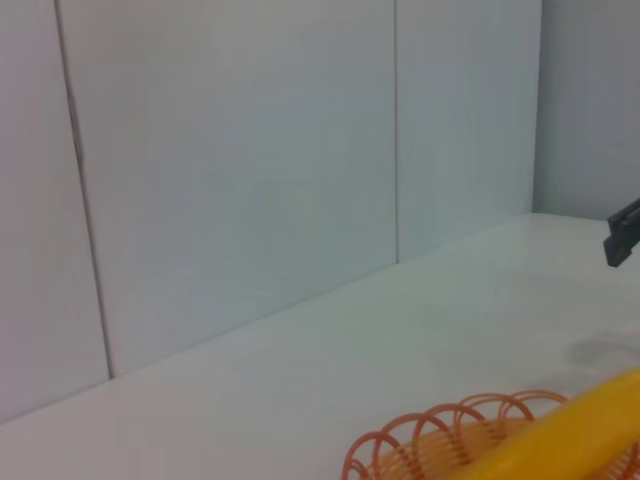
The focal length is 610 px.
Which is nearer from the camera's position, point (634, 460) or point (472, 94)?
point (634, 460)

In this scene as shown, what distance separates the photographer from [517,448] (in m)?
0.31

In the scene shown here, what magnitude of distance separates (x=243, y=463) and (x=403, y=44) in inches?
20.38

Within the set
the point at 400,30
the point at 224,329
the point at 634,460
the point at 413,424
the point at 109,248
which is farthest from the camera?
the point at 400,30

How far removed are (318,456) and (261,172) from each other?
289mm

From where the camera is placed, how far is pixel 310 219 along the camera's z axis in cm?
65.2

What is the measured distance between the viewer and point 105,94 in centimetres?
47.2

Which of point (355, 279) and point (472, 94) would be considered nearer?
point (355, 279)

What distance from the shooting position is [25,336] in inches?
18.02

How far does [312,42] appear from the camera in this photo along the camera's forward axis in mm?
616

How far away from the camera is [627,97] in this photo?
0.91 meters

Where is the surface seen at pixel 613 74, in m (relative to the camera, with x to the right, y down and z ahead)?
(0.446, -0.251, 0.914)

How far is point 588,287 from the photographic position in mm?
672

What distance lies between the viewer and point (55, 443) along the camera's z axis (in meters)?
0.43

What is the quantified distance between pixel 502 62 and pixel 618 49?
0.577 ft

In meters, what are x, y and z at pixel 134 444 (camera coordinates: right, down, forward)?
(-0.124, 0.140, 0.426)

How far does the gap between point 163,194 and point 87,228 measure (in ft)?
0.23

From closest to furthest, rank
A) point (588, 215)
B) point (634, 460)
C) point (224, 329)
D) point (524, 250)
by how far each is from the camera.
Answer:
point (634, 460), point (224, 329), point (524, 250), point (588, 215)

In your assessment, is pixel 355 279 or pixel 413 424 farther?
pixel 355 279

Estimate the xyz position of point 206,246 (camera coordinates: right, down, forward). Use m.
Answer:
(-0.098, 0.003, 0.561)

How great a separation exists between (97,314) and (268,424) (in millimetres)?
169

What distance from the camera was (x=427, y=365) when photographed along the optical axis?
51.4cm

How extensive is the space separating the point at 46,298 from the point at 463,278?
45.9cm
